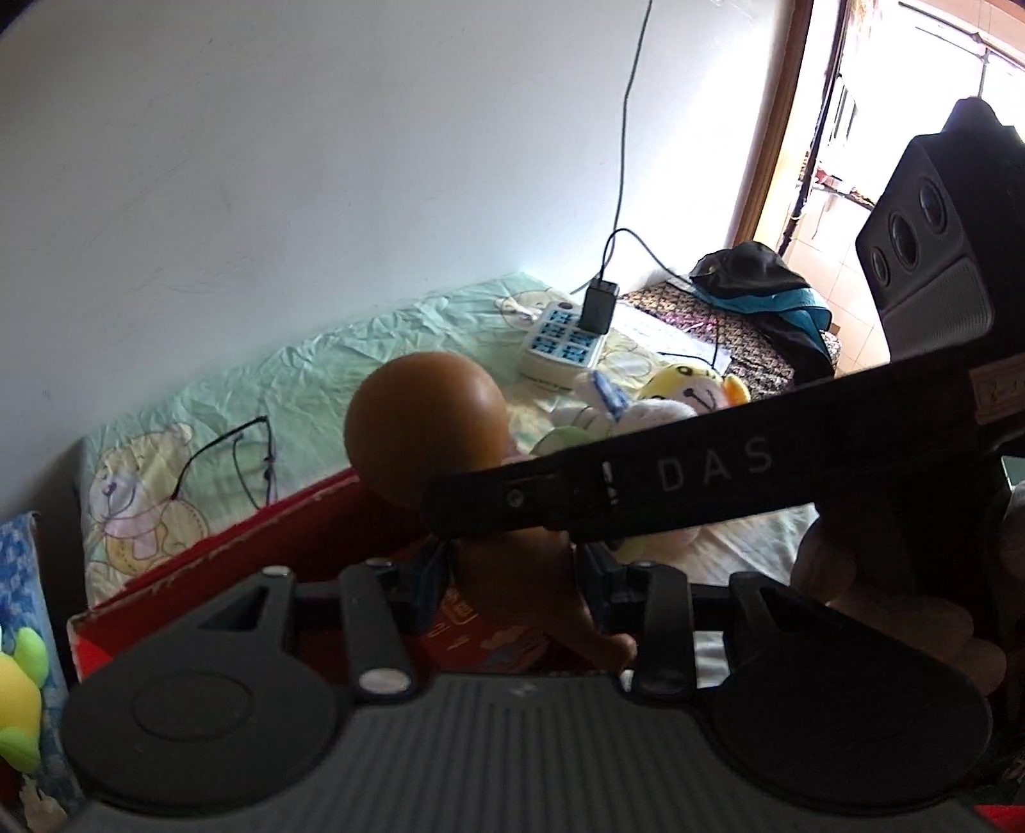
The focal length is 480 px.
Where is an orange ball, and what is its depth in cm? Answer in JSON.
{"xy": [425, 418], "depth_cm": 13.2}
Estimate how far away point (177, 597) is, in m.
0.22
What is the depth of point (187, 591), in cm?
21.9
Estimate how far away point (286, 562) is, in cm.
27.3
